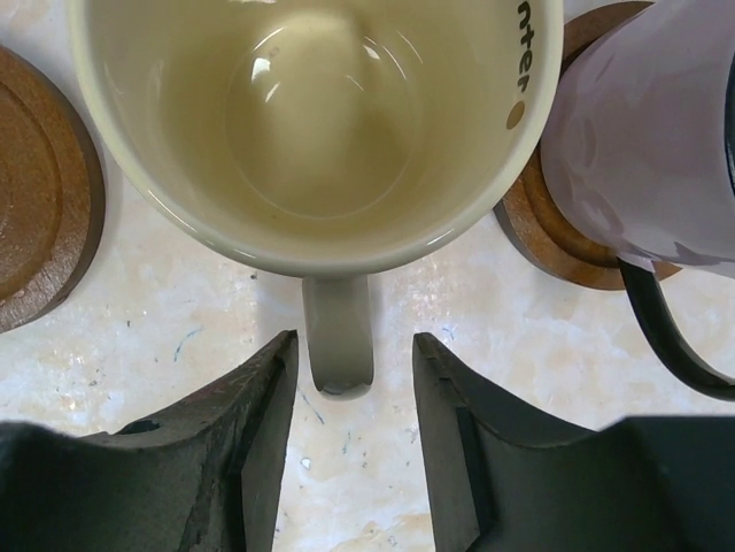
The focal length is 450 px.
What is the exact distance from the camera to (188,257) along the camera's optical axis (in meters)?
0.174

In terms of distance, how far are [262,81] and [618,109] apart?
0.109 metres

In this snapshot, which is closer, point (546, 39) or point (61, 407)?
point (546, 39)

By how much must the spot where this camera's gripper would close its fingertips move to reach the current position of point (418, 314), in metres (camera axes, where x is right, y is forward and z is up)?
(0.025, 0.039, 0.006)

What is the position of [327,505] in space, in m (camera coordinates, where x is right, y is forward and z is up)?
(-0.017, 0.198, -0.100)

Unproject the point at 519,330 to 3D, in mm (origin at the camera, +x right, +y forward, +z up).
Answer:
(66, 195, -22)

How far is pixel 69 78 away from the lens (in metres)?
0.159

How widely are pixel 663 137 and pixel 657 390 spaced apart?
149 millimetres

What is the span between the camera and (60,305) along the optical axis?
0.561 ft

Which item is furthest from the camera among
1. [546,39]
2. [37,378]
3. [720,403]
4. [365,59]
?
[720,403]

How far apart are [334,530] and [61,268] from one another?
15.6 cm

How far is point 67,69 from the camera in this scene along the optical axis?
158 millimetres

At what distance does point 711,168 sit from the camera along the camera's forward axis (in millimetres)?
94

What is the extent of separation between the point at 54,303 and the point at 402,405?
0.468 ft

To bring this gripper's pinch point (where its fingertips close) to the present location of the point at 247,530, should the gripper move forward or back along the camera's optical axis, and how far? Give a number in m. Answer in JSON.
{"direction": "back", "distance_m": 0.065}

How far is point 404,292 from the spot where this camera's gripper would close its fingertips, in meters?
0.044

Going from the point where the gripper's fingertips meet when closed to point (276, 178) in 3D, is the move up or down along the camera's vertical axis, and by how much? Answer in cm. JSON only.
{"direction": "up", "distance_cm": 5.5}

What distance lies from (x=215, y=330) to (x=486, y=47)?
13.9cm

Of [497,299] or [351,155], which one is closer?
[351,155]

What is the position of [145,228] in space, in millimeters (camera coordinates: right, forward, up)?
(-84, 170, 20)

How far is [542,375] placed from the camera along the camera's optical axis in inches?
7.85

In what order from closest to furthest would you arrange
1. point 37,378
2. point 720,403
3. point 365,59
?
point 365,59
point 37,378
point 720,403

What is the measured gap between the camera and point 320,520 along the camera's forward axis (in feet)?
0.653

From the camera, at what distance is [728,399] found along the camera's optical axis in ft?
0.407

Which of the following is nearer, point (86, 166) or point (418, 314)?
point (86, 166)

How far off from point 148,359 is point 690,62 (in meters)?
0.194

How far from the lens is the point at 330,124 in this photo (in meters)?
0.158
